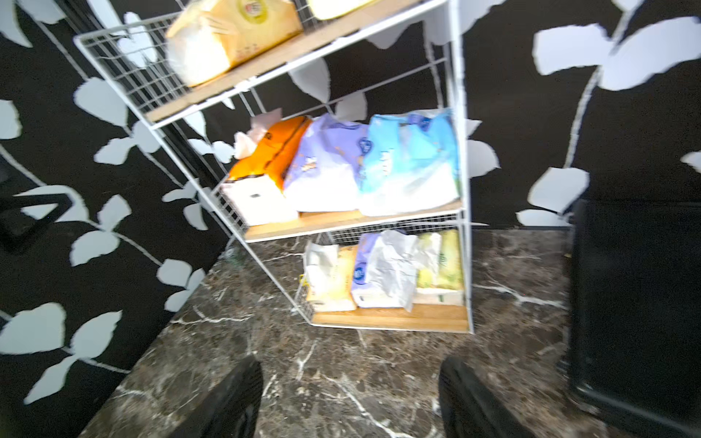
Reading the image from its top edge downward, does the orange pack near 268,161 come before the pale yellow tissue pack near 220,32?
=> no
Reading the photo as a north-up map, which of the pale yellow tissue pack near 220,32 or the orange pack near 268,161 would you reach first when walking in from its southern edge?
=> the orange pack
